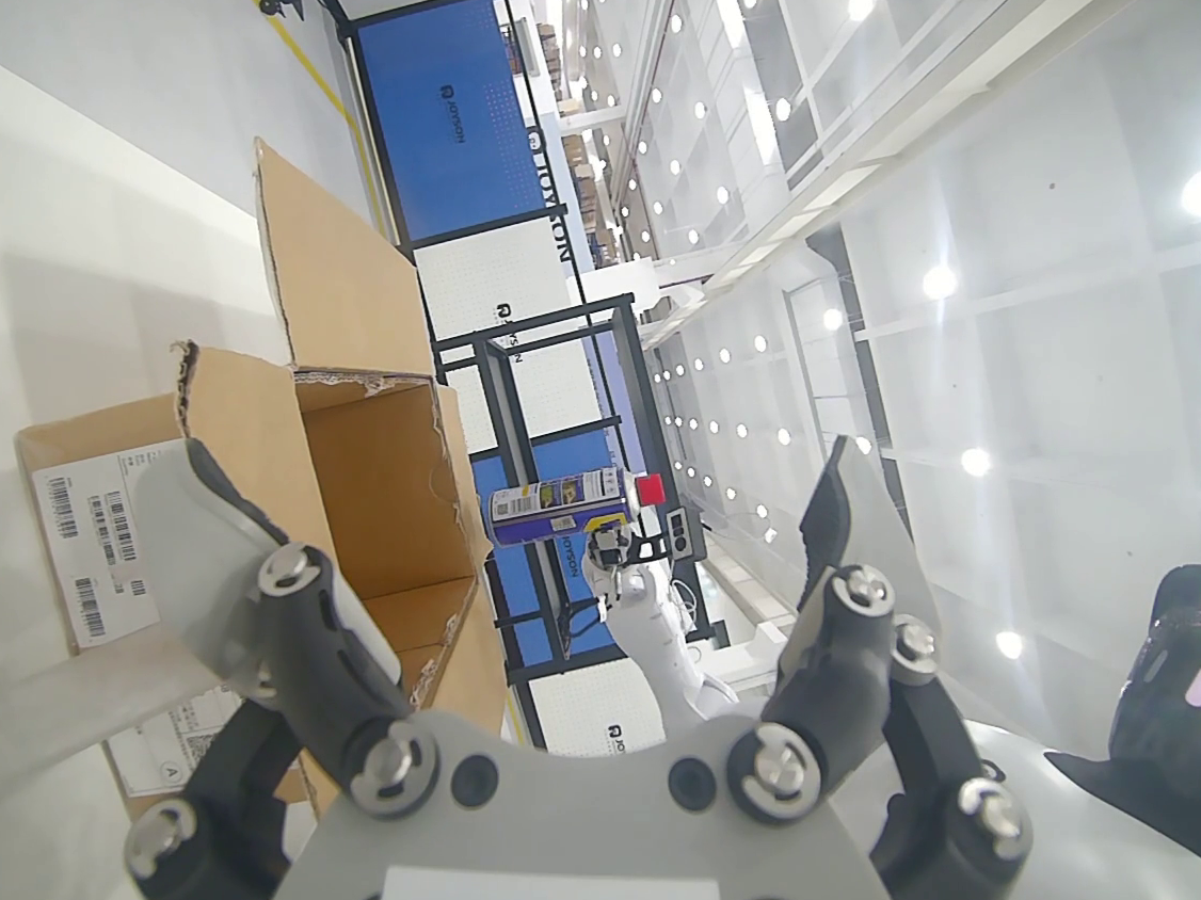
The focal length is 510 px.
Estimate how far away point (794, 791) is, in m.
0.061
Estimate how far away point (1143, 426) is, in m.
3.185
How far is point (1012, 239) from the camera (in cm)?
387.7
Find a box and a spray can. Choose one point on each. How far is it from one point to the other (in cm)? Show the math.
Box: at (348, 446), depth ≈ 55.2 cm
Spray can: at (604, 496), depth ≈ 56.0 cm
Gap across the image ≈ 28.4 cm
Depth gap = 56.0 − 55.2 = 0.8 cm
Distance = √(gap across the image² + depth gap²) = √(28.4² + 0.8²) = 28.4 cm
